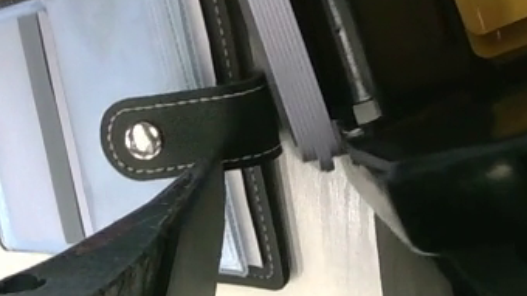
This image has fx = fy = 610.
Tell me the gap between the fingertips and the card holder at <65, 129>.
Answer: 0.113 m
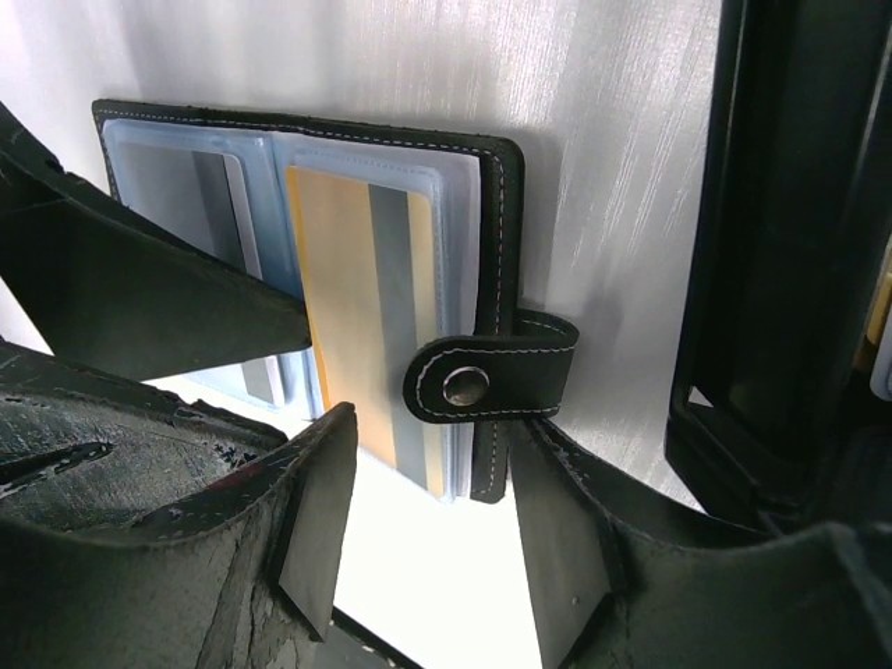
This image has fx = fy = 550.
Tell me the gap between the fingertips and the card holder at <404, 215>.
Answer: 0.056 m
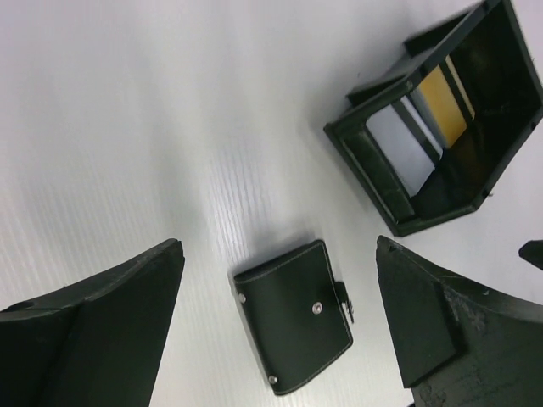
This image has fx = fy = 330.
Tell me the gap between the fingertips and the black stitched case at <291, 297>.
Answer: 0.121 m
